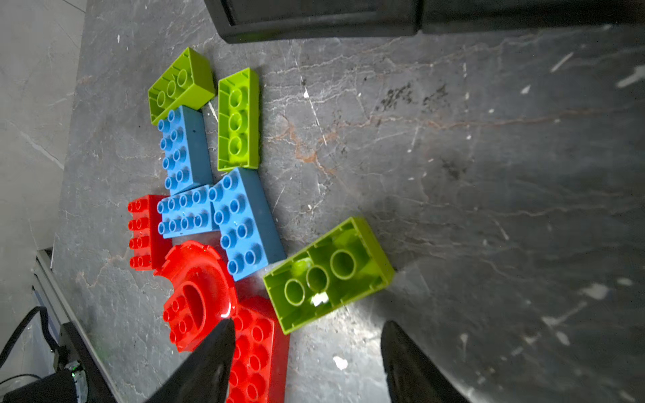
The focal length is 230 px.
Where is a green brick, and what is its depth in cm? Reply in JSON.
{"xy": [343, 266], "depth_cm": 11.3}
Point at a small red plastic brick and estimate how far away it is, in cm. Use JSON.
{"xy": [260, 356], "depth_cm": 12.9}
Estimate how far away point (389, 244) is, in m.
0.118
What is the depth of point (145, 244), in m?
0.201
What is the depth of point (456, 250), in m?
0.103
